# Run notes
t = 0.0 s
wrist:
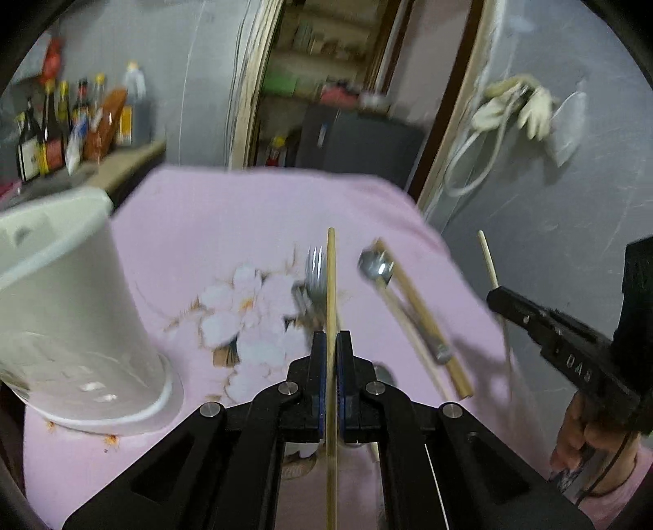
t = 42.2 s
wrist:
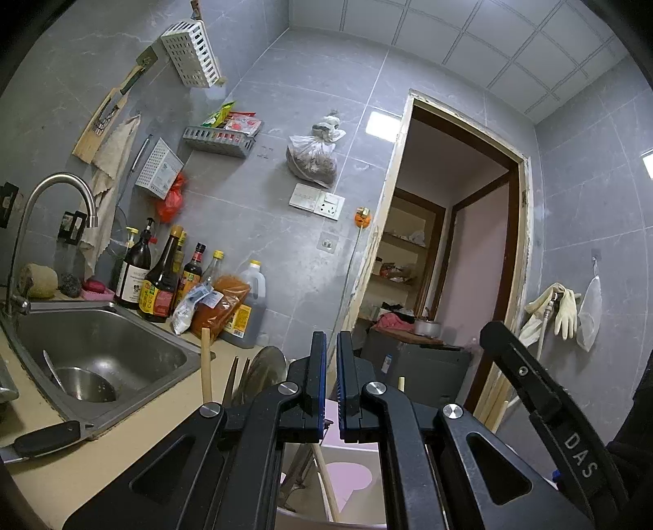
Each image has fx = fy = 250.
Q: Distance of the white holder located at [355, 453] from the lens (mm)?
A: From the lens, the white holder located at [355, 453] is about 142mm away.
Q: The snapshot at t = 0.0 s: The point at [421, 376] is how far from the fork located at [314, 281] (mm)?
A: As the crow flies, the fork located at [314, 281] to the point at [421, 376] is 122mm.
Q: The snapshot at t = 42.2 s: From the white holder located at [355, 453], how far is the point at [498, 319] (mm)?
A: The vector from the white holder located at [355, 453] to the point at [498, 319] has a length of 1107mm.
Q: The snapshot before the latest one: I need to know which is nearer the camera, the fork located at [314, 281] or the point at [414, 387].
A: Looking at the fork located at [314, 281] and the point at [414, 387], the camera sits closer to the point at [414, 387].
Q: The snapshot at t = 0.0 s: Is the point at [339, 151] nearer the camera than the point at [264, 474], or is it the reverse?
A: Comparing how far the point at [339, 151] and the point at [264, 474] are from the camera, the nearer is the point at [264, 474].
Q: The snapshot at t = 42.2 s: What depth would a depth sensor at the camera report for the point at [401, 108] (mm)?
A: As far as I can tell, the point at [401, 108] is 878mm from the camera.
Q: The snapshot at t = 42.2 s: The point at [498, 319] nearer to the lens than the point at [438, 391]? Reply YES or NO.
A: YES
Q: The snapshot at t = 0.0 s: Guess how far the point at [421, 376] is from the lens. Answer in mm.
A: The camera is separated from the point at [421, 376] by 189mm.
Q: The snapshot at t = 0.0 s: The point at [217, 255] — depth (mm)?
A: In camera coordinates, the point at [217, 255] has a depth of 238mm.
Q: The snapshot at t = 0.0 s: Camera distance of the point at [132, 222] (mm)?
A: The scene depth at the point at [132, 222] is 239mm.
